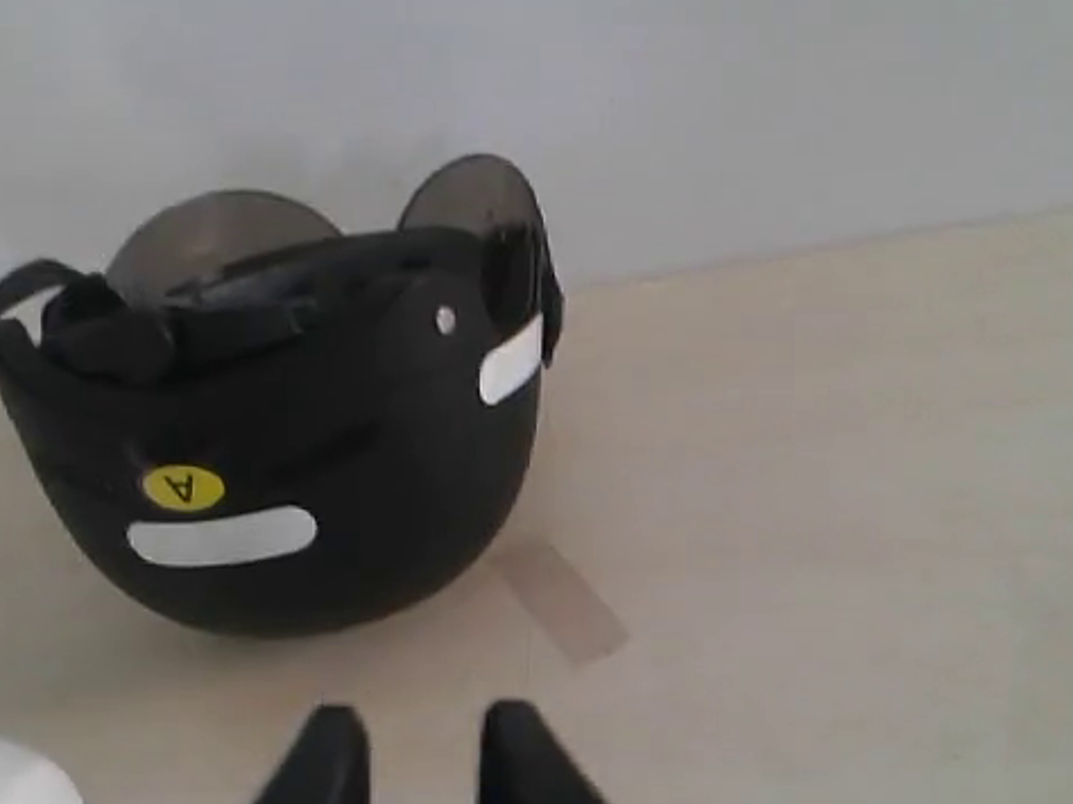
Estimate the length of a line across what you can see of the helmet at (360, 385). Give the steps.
Actual span ≈ 20.7 cm
Endpoints: (39, 480), (562, 326)
Span in the image = √((562 − 39)² + (480 − 326)²) = 545 px
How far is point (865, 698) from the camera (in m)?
0.407
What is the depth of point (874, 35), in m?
0.557
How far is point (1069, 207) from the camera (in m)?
0.613
